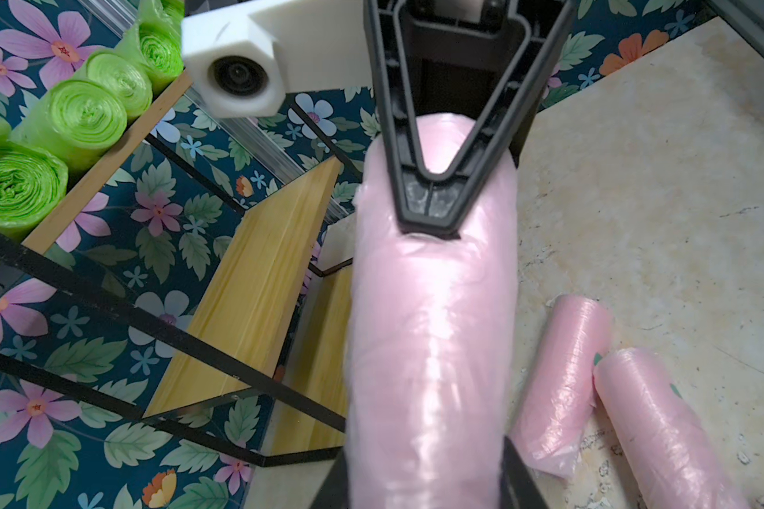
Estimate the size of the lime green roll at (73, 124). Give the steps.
Physical size ~ 5.5 cm
Endpoints: (51, 153), (103, 88)
Apparent size = sqrt((103 - 51)**2 + (153 - 88)**2) = 83 px
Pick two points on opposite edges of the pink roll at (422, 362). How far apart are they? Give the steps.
Physical size ~ 3.8 cm
Endpoints: (347, 359), (509, 367)
Apparent size = sqrt((509 - 347)**2 + (367 - 359)**2) = 162 px
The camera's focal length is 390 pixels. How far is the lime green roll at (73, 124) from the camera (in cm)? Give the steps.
Depth = focal length * physical size / apparent size = 390 * 5.5 / 83 = 25.8 cm
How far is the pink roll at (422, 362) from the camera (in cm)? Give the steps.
Depth = focal length * physical size / apparent size = 390 * 3.8 / 162 = 9.1 cm
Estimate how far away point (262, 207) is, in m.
0.60
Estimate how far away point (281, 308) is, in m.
0.38
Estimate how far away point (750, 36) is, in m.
0.47
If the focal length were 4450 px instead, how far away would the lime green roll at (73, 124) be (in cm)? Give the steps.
Depth = focal length * physical size / apparent size = 4450 * 5.5 / 83 = 294.9 cm
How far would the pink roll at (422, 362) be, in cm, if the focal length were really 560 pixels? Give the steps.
Depth = focal length * physical size / apparent size = 560 * 3.8 / 162 = 13.1 cm
